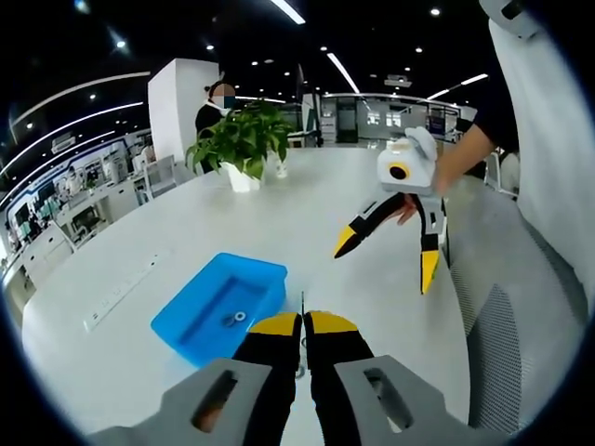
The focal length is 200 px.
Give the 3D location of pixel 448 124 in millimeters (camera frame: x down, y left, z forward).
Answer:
(-2970, -4352, 4021)

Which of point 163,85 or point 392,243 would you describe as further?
point 163,85

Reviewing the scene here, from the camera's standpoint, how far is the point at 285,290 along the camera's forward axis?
0.267 m

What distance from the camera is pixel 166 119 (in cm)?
224.8

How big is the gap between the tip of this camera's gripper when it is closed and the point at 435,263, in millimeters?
159

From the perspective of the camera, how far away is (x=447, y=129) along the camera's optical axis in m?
4.174

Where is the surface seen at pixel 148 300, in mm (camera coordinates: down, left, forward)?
(137, 275, 254)

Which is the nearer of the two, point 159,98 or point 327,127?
point 159,98

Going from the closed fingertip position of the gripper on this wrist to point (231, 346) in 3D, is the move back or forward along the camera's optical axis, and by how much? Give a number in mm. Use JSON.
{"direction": "forward", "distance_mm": 82}

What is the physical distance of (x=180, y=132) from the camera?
7.548 feet

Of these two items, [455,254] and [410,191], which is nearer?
[410,191]

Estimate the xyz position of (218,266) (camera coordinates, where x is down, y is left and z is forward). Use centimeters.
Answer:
(6.5, 13.0, 28.2)

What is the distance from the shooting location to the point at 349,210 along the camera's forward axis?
511 mm

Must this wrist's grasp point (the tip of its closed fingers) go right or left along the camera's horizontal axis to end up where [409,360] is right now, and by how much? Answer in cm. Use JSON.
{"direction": "right", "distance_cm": 12.1}

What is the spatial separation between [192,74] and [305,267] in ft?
11.632

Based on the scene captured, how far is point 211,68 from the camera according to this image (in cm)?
240.0

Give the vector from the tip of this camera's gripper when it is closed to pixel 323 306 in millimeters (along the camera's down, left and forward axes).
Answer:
(55, -26, 139)

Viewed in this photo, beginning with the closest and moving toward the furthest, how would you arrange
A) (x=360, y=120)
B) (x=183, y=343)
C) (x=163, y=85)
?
(x=183, y=343)
(x=163, y=85)
(x=360, y=120)

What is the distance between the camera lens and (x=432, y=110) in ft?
13.537

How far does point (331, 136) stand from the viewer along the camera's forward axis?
19.120ft

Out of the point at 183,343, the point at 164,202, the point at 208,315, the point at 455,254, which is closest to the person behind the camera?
the point at 183,343

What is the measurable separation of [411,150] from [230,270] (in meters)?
0.313

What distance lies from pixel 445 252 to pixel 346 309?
25.4cm

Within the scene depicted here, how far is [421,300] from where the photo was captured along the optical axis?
234 millimetres

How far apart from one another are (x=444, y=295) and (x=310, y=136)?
1936mm

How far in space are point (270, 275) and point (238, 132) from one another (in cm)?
47.6

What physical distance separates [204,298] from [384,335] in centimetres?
25.4
